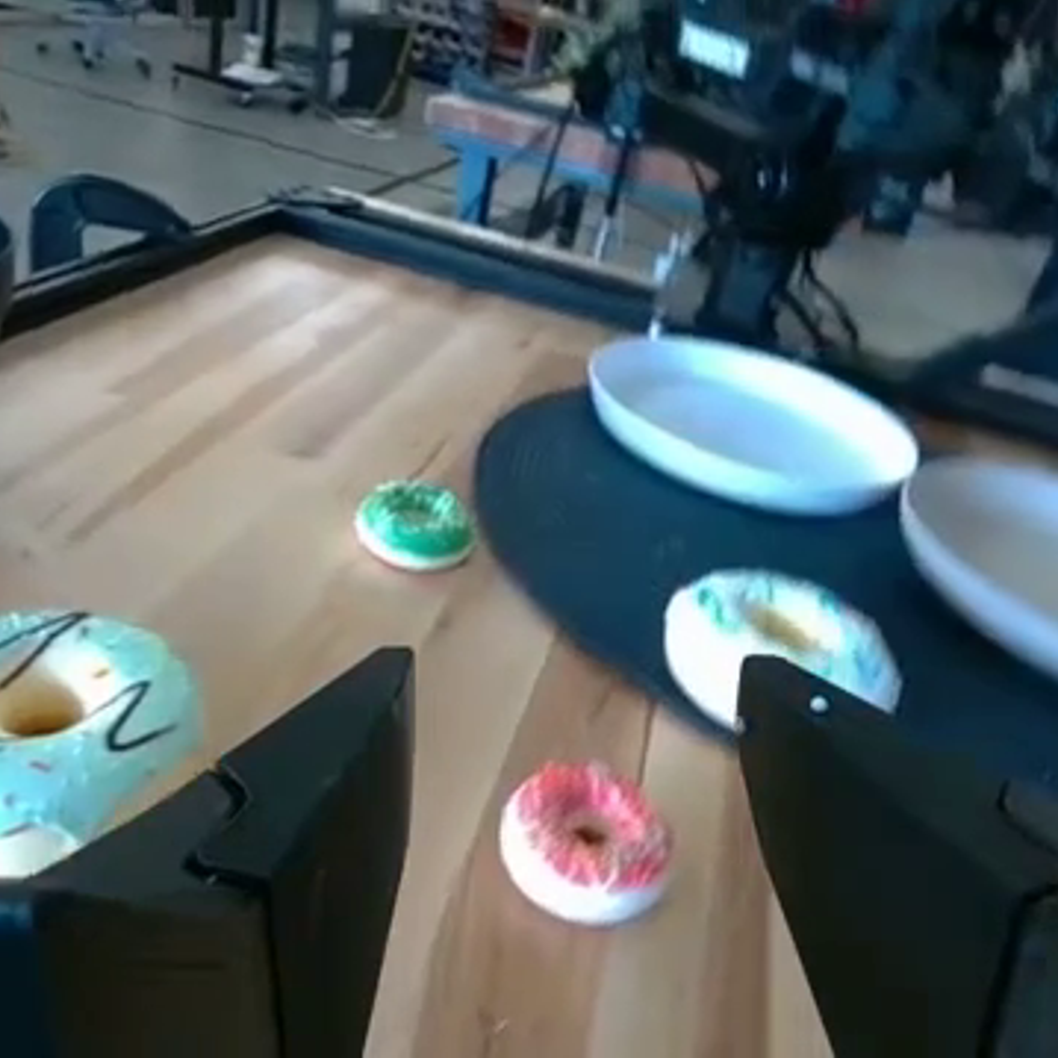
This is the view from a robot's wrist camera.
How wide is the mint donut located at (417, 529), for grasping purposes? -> Looks like 0.049 m.
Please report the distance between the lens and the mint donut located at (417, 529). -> Its depth is about 0.389 m.
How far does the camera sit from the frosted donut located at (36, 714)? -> That's 0.256 m.
